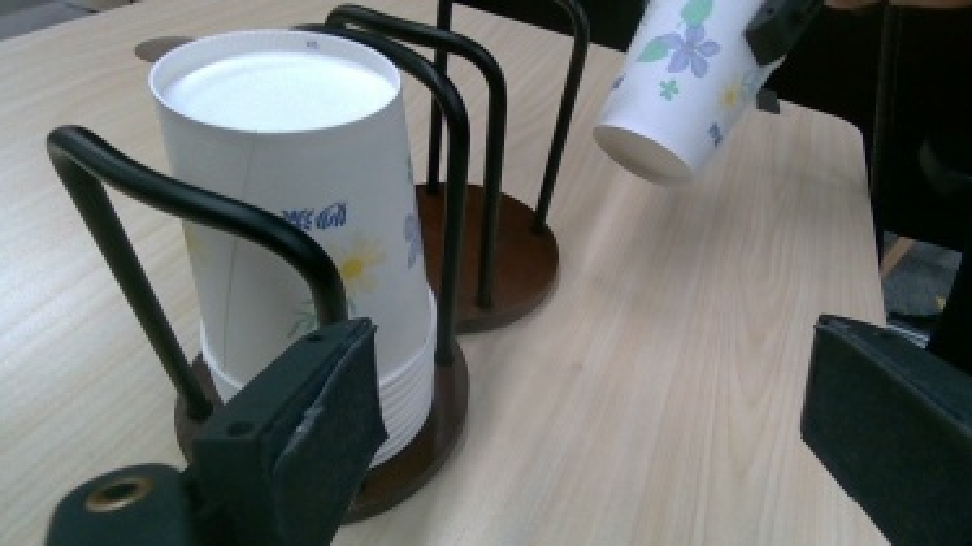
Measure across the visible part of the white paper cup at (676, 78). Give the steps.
Real size ≈ 5.6 cm
Opposite edges: (628, 57), (744, 108)
Apparent size = √((744 - 628)² + (108 - 57)²) = 127 px
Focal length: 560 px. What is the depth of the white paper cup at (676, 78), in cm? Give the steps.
Depth = focal length · real size / apparent size = 560 · 5.6 / 127 = 24.7 cm
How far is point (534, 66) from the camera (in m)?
0.483
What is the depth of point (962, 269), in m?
0.412
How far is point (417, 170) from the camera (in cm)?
34.6
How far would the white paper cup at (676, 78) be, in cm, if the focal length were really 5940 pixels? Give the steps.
Depth = focal length · real size / apparent size = 5940 · 5.6 / 127 = 261.9 cm
